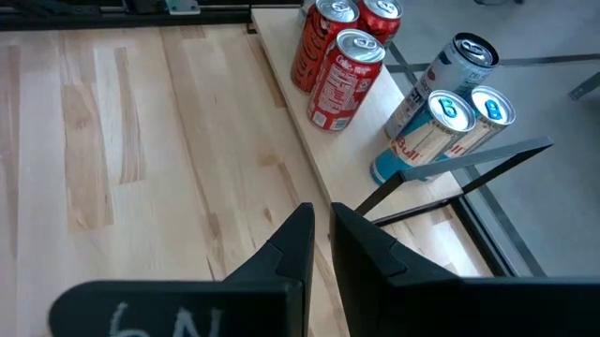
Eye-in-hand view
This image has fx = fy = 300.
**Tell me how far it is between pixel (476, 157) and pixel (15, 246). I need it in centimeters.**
45.9

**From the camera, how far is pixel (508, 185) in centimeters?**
166.4

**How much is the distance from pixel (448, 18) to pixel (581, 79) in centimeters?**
116.5

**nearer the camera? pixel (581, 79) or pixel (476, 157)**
pixel (476, 157)

